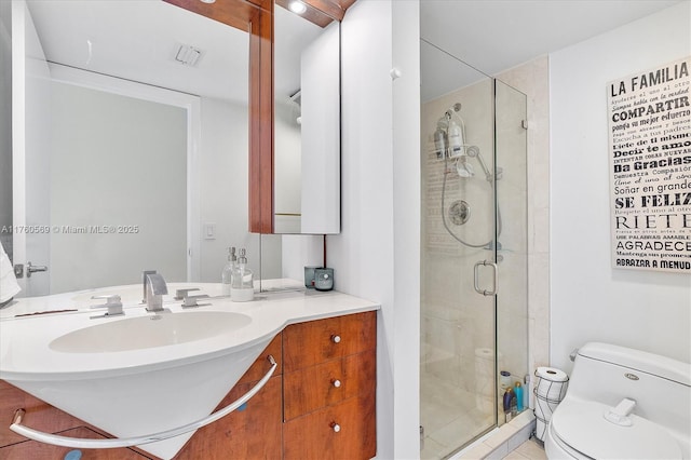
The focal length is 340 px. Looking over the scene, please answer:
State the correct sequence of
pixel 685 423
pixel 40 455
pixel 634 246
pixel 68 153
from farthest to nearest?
pixel 634 246, pixel 685 423, pixel 68 153, pixel 40 455

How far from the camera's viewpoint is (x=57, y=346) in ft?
2.87

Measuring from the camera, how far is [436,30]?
1.71 m

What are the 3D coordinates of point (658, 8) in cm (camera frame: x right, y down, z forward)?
(147, -104, 158)

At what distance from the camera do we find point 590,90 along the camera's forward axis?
1.84 m

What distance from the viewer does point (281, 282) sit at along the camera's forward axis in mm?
1573

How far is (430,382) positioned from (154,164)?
57.0 inches

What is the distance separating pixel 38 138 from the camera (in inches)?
42.6

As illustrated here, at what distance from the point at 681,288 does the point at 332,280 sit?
161cm

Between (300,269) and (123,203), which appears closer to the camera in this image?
(123,203)

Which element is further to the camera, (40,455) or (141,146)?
(141,146)

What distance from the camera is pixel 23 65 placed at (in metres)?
1.06

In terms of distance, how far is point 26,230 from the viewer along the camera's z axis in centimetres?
106

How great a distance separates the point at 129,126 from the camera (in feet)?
3.99

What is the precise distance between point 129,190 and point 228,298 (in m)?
0.54

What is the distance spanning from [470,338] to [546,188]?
1.01 meters

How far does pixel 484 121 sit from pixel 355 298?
46.8 inches

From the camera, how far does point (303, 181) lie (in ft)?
4.89

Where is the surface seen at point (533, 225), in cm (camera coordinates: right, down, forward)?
(115, -3, 206)

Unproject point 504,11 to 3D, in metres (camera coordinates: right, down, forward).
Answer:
(0.74, -1.02, 1.57)

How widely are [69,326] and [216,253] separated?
0.52 metres

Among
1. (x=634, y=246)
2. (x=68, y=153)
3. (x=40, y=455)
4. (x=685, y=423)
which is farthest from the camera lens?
(x=634, y=246)

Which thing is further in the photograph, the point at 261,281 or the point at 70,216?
the point at 261,281
